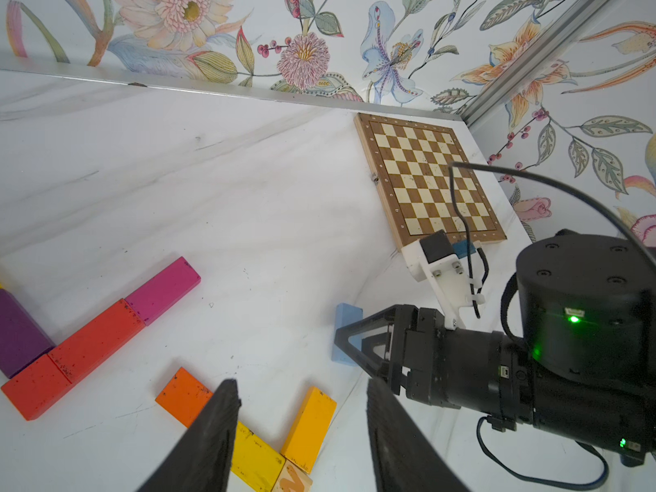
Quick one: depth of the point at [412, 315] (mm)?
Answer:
232 millimetres
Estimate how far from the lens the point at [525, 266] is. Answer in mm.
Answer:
172 millimetres
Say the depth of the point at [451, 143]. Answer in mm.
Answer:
572 millimetres
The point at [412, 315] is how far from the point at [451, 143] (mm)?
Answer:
456 millimetres
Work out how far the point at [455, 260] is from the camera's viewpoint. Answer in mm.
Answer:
260 millimetres
